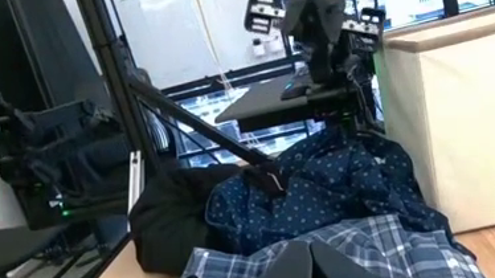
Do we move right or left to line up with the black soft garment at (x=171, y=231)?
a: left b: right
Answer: a
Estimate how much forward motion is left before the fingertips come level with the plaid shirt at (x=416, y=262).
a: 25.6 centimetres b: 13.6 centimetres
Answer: b
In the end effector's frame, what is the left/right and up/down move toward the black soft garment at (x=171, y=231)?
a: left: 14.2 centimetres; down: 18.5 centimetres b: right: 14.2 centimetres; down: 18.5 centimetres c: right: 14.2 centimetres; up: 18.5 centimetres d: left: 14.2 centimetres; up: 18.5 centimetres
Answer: a
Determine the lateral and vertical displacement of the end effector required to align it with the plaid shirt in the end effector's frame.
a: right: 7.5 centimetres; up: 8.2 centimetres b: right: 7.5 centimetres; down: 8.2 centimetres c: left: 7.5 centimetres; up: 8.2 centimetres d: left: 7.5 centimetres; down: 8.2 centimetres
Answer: b
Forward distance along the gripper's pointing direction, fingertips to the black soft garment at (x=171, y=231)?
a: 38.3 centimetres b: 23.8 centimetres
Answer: a
